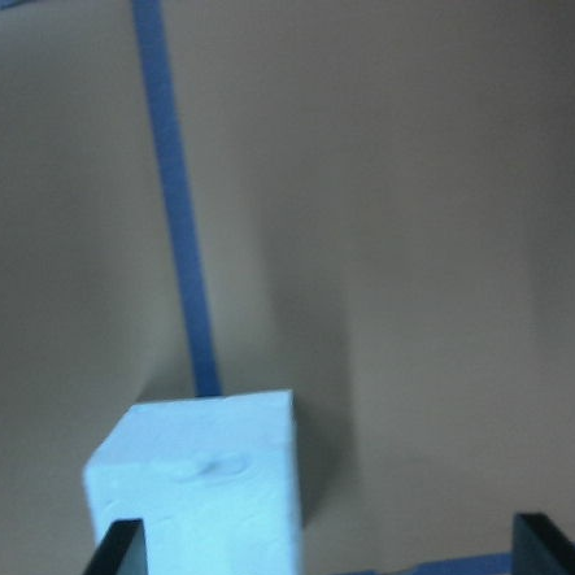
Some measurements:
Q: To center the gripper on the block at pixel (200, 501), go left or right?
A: Pretty sure it's left.
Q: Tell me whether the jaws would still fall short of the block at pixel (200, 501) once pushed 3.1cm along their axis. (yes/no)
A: No
